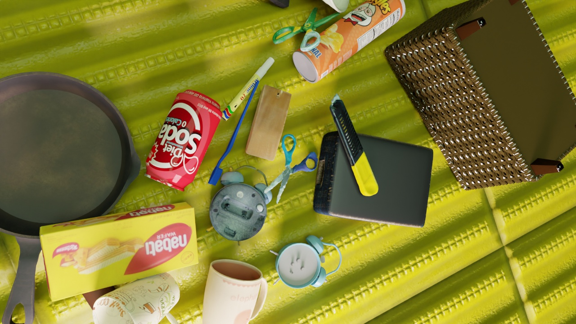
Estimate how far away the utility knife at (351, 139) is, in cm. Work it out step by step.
Edge pixels: (334, 96), (372, 196)
Physical span across the view ~ 16.9 cm
Span in pixels = sqrt((372 - 334)**2 + (196 - 96)**2) = 107 px
Focal length ~ 410 px
Depth = focal length * physical span / span in pixels = 410 * 16.9 / 107 = 64.8 cm
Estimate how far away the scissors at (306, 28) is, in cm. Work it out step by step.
Edge pixels: (272, 41), (339, 13)
Physical span across the view ~ 12.1 cm
Span in pixels = sqrt((339 - 272)**2 + (41 - 13)**2) = 73 px
Depth = focal length * physical span / span in pixels = 410 * 12.1 / 73 = 68.0 cm
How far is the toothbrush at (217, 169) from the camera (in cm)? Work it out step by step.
Edge pixels: (258, 82), (209, 184)
Physical span across the view ~ 18.4 cm
Span in pixels = sqrt((258 - 209)**2 + (184 - 82)**2) = 113 px
Depth = focal length * physical span / span in pixels = 410 * 18.4 / 113 = 66.8 cm
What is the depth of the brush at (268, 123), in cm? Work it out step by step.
Edge pixels: (277, 88), (258, 157)
Physical span across the view ~ 11.8 cm
Span in pixels = sqrt((277 - 258)**2 + (157 - 88)**2) = 72 px
Depth = focal length * physical span / span in pixels = 410 * 11.8 / 72 = 67.2 cm
